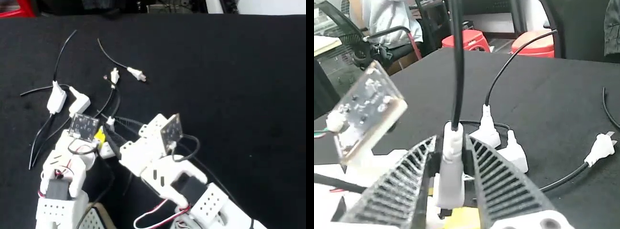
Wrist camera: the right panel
The distance from the camera to the white plug at (x=448, y=175) is 4.8 inches.
Ranking the spot at pixel (x=388, y=2) and the spot at pixel (x=489, y=10) by depth, the farther comes out as the spot at pixel (x=489, y=10).
The spot at pixel (x=545, y=89) lies at a distance from the white plug at (x=448, y=175) of about 14.1 inches.
Ranking the spot at pixel (x=427, y=151) and the spot at pixel (x=615, y=91) by depth, the farther comes out as the spot at pixel (x=615, y=91).
The distance from the camera to the spot at pixel (x=559, y=192) is 10.5 inches.
The spot at pixel (x=500, y=10) lies at roughly 88.2 inches from the camera.
A string stretched from the spot at pixel (x=388, y=2) to the spot at pixel (x=559, y=192) would measure 63.9 inches.
The range from the camera to the spot at pixel (x=545, y=89) is 17.5 inches.
